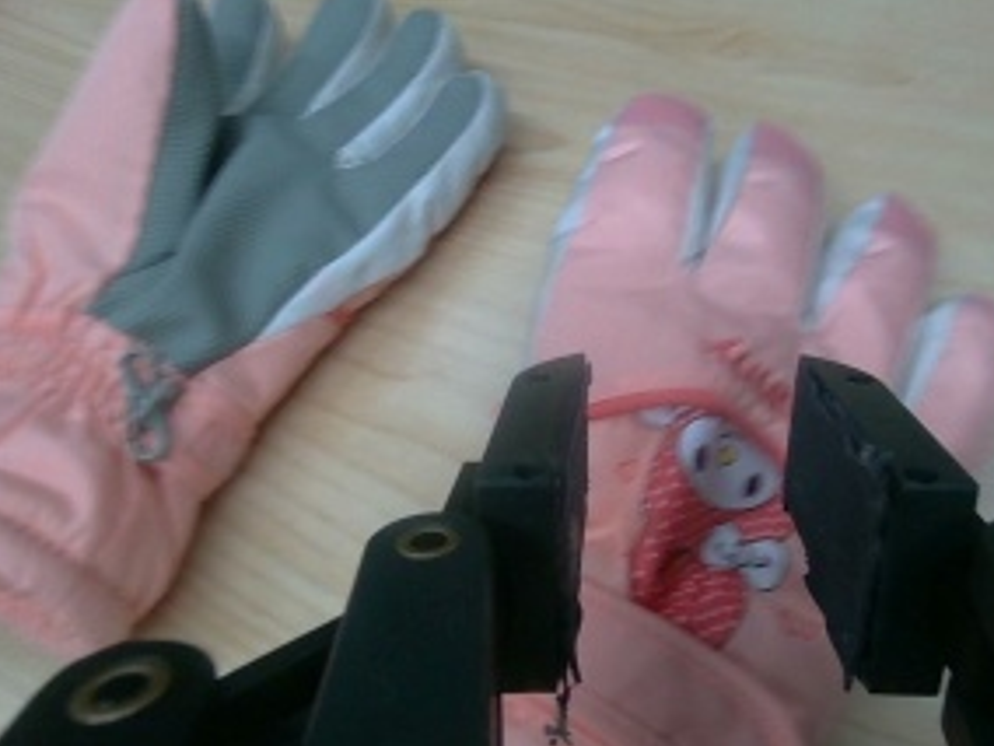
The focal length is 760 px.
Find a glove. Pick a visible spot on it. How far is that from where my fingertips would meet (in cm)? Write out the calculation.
Where the fingertips would meet: pixel (674, 432), depth: about 11.2 cm
Glove: pixel (246, 183), depth: about 20.6 cm
Forward = object depth - fingertip depth = 20.6 - 11.2 = 9.4 cm
Right of the fingertips: about -10.9 cm
Down from the fingertips: about -6.2 cm
Distance = sqrt(forward^2 + right^2 + down^2) = sqrt(9.4^2 + (-10.9)^2 + (-6.2)^2) = 15.7 cm
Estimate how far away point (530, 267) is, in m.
0.225
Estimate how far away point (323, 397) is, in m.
0.213
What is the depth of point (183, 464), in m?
0.181
